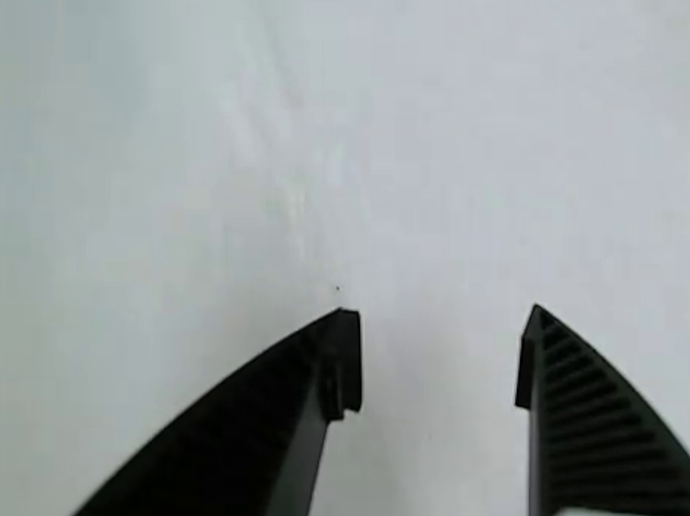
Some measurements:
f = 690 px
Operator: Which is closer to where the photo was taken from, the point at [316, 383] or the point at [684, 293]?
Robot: the point at [316, 383]
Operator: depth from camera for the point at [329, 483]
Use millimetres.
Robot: approx. 230 mm
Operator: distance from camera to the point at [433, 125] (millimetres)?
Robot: approx. 224 mm
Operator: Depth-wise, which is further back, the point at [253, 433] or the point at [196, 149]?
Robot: the point at [196, 149]
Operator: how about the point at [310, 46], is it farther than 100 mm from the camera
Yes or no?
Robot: yes
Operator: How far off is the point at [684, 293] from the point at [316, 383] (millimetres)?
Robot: approx. 120 mm
